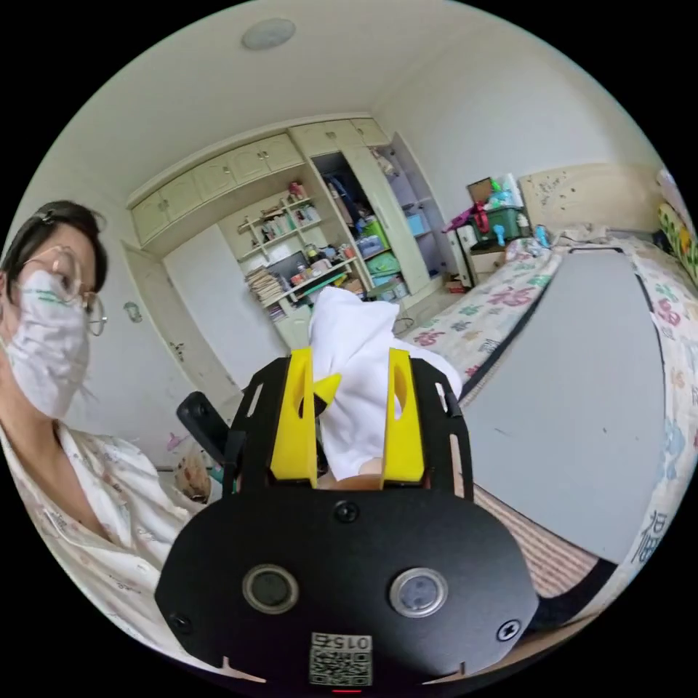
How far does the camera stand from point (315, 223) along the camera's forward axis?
10.717 feet

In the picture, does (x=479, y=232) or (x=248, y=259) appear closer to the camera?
(x=479, y=232)

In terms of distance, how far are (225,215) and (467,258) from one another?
4.134 meters

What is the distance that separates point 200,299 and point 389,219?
3.640 m

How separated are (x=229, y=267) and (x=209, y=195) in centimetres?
133.2

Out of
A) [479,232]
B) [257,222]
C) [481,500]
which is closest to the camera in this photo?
[481,500]

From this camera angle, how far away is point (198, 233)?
2765 millimetres

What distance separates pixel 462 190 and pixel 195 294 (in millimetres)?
4825

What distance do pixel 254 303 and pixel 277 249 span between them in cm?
106.4

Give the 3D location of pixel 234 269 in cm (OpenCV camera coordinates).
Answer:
(-196.8, -154.8, 317.1)

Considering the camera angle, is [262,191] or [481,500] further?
[262,191]

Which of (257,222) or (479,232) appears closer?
(479,232)

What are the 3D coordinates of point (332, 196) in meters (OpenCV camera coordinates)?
(-0.183, -2.587, 2.735)

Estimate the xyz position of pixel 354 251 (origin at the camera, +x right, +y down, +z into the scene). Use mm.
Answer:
(175, -1695, 3090)

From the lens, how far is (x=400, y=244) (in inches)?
125.31

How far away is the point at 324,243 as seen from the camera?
11.599 feet

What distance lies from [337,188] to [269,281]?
1.956 m

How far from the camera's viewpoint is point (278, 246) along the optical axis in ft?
10.713

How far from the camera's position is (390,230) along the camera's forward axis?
3051 mm

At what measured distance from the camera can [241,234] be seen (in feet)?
10.014

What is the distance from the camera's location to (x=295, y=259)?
331.4 centimetres

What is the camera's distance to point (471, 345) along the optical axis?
76.8 cm

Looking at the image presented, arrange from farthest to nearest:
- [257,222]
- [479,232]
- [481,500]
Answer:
[257,222] > [479,232] > [481,500]
